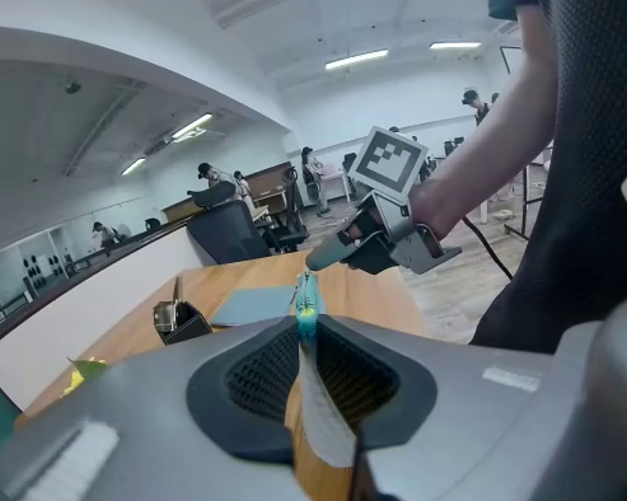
What's the as-the-crow-flies distance from the surface at 186,73 to the surface at 276,137 in centimeters?
Around 320.2 cm.
Estimate depth: the surface at 157,315. (in centimeters)
Around 29.4 cm.
Could you estimate how far the surface at 350,104 is from the camera in centimeters?
Around 335.2 cm.
distance from the surface at 341,106 to the surface at 157,315 in centimeters?
Around 455.6 cm.
Of the surface at 266,271 and the surface at 186,73, which sits deeper in the scene?
The surface at 186,73.
How much distance lies between the surface at 350,104 and the surface at 192,240, point to point in centimeters?
Around 413.6 cm.
Depth ordering question: the surface at 276,137 in front of the surface at 341,106 relative to the camera?
Nope.
